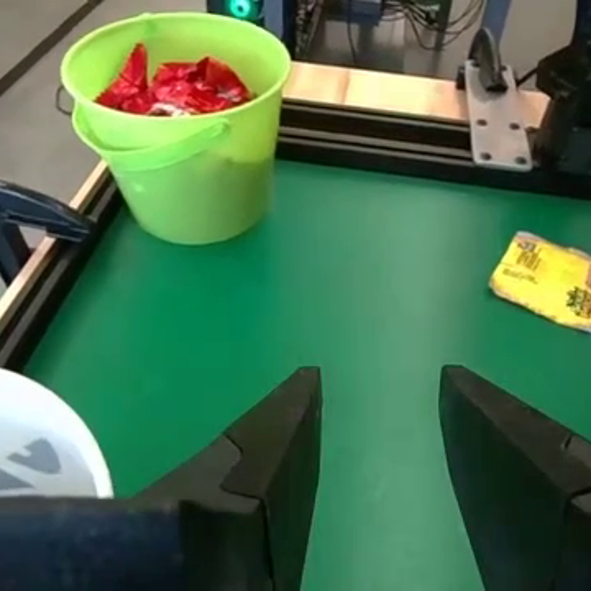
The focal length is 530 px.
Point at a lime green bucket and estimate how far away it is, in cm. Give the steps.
Pixel: (191, 163)
Edges: (74, 110), (274, 140)
Apparent size = √((274 − 74)² + (140 − 110)²) = 202 px
Physical size ≈ 12.6 cm
Depth = focal length × physical size ÷ apparent size = 530 × 12.6 ÷ 202 = 33.1 cm
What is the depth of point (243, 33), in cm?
38.0
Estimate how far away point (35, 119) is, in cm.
194.7
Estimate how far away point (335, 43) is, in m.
2.287
